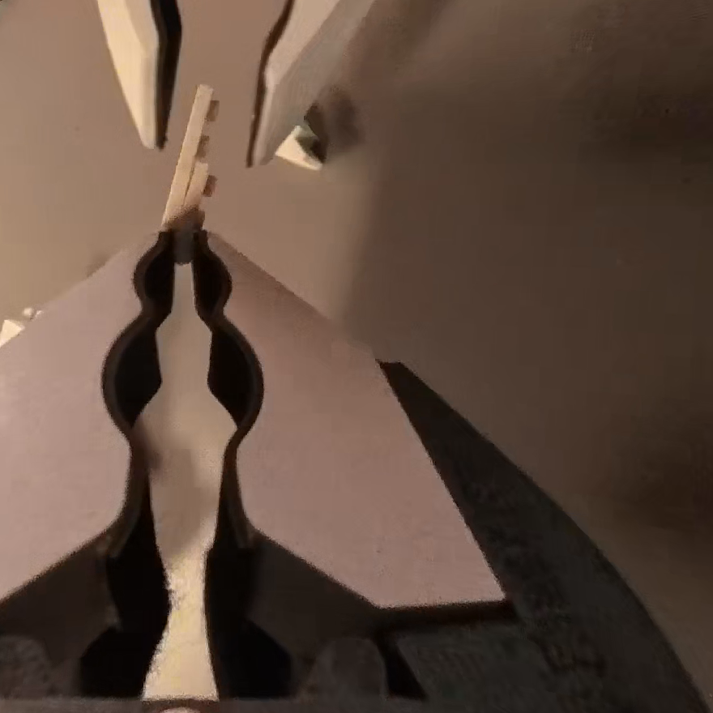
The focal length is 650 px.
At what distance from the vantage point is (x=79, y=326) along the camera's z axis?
0.10m

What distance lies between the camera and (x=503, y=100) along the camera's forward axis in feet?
0.52

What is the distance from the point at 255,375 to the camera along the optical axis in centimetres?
9.5

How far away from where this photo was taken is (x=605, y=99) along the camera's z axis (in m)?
0.14

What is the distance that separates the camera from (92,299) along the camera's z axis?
10.1 cm

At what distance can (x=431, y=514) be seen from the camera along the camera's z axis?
8.0 cm
